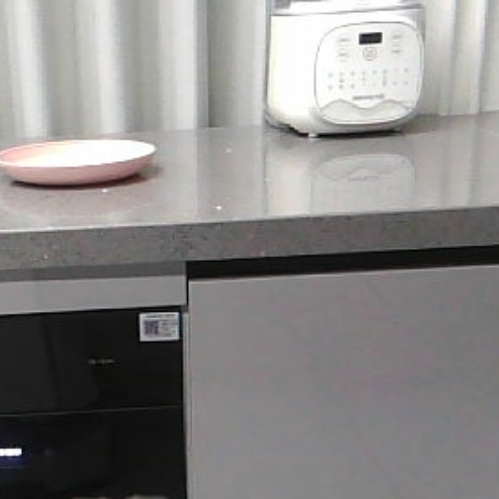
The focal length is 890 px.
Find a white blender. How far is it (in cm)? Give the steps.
Position in the image: (345, 20)
Endpoints: (270, 36), (422, 36)
Apparent span = 422 - 270 = 152 px
Real span: about 20.9 cm
Distance = focal length * real span / apparent span = 890 * 20.9 / 152 = 122.4 cm
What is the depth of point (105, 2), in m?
1.362
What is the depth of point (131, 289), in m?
0.875
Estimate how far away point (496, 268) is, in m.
0.865
